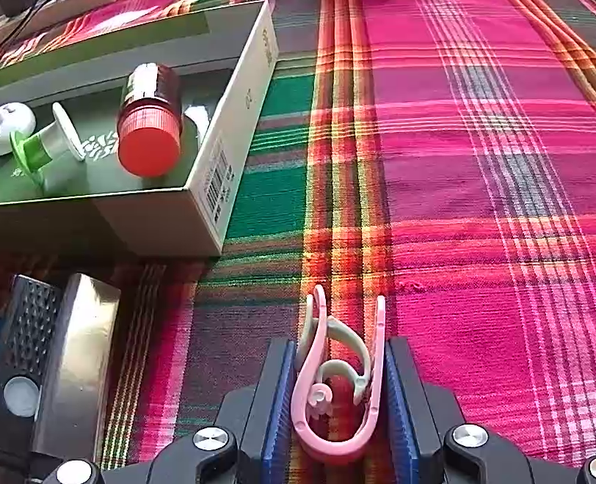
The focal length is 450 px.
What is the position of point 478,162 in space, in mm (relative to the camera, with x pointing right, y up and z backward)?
(73, 32, -171)

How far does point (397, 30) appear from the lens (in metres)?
0.254

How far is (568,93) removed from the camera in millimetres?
193

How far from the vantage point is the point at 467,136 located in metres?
0.181

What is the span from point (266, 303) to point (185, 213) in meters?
0.040

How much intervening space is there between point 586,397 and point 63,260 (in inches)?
7.89

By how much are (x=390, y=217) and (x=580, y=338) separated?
0.260ft

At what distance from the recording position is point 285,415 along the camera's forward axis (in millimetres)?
96

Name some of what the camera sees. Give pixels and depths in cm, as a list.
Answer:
- pink clip [339,450]: 10.2 cm
- box [219,180]: 16.3 cm

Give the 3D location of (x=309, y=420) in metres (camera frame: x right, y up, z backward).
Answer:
(0.002, -0.047, -0.113)

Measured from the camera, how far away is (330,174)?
180 millimetres

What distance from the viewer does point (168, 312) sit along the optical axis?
0.152 meters

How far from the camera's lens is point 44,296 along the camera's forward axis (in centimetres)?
13.9

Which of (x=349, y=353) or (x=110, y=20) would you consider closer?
(x=349, y=353)

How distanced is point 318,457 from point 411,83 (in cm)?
18.1

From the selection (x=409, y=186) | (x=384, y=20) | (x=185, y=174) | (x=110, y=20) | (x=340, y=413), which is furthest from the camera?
(x=110, y=20)

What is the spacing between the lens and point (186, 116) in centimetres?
22.3

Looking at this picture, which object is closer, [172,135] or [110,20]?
[172,135]
